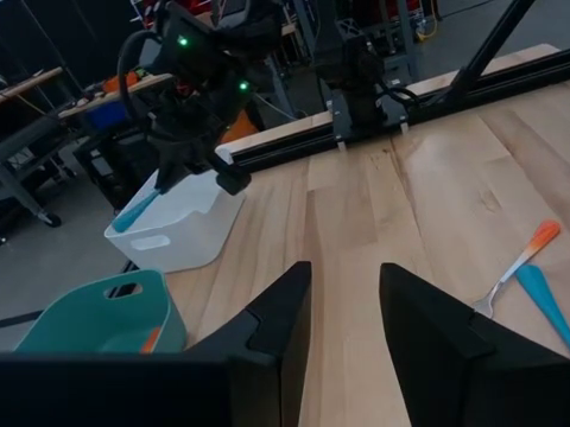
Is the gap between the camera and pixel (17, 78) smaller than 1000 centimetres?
yes
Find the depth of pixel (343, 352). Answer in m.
0.333 metres from the camera.
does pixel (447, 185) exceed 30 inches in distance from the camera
no
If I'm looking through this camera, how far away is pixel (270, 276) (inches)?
Looks like 17.8 inches.
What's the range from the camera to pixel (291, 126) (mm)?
Approximately 798 millimetres.
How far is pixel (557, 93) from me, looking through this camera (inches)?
It's about 21.3 inches away.
